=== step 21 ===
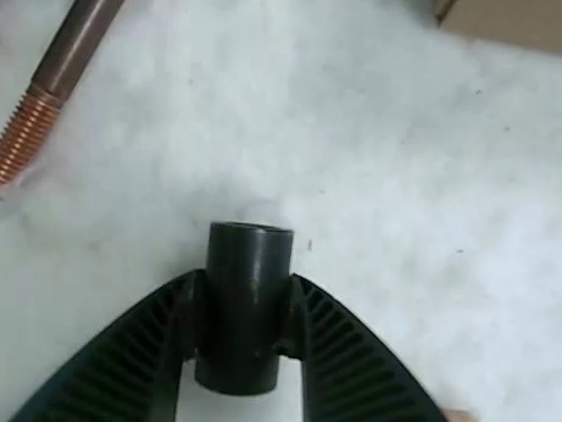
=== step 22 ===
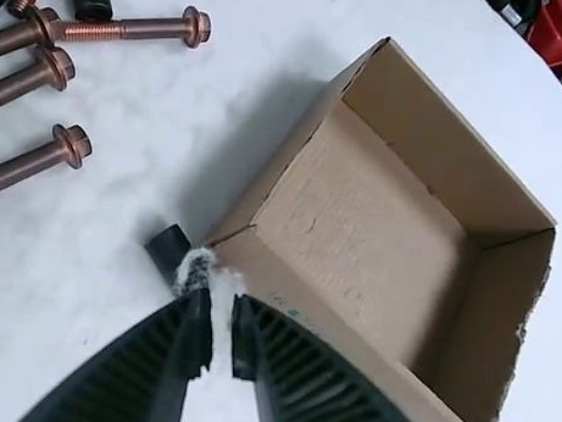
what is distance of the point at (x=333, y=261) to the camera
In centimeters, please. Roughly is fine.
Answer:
29 centimetres
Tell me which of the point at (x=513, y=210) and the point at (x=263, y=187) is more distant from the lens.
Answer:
the point at (x=513, y=210)
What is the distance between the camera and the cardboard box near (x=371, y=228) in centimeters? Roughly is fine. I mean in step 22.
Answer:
31 centimetres
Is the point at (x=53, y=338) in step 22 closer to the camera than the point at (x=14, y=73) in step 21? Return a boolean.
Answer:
false
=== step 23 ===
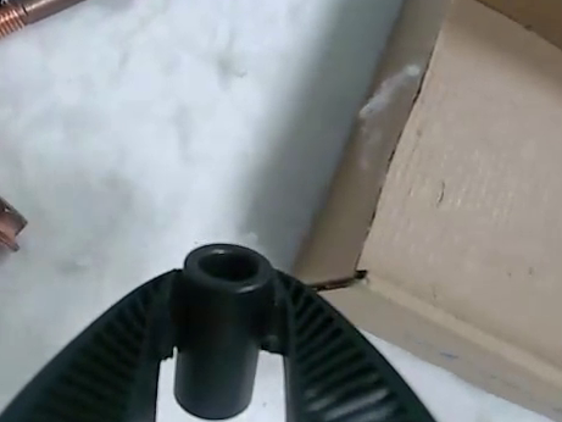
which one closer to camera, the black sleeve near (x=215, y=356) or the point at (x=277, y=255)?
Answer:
the black sleeve near (x=215, y=356)
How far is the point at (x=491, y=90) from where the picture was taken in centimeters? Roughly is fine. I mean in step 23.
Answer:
22 centimetres
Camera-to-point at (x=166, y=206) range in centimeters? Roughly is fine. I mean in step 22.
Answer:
25 centimetres
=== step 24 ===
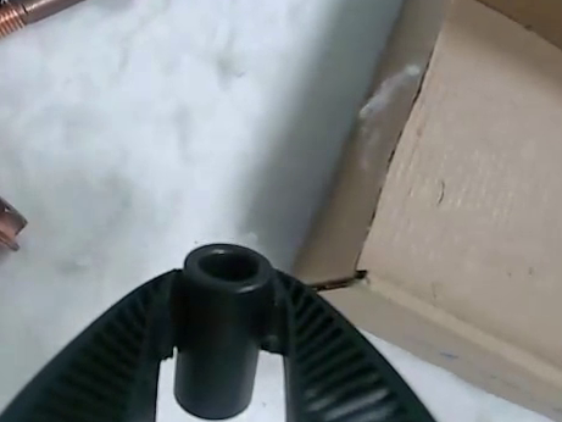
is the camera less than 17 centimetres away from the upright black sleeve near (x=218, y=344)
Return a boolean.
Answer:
true
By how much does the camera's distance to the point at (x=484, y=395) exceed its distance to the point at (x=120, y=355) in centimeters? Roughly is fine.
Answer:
9 centimetres
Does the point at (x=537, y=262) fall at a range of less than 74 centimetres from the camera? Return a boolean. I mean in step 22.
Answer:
true
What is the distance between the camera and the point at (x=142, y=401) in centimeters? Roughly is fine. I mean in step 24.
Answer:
9 centimetres
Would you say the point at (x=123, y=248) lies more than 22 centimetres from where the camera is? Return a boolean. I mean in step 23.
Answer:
false
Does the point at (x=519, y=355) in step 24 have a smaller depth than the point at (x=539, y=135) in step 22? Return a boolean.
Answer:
true
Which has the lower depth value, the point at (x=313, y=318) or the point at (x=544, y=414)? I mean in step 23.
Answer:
the point at (x=313, y=318)
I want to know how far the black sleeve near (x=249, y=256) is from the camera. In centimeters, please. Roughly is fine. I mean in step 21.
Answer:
12 centimetres
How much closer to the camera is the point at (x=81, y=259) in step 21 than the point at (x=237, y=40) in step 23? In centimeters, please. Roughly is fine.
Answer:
7 centimetres
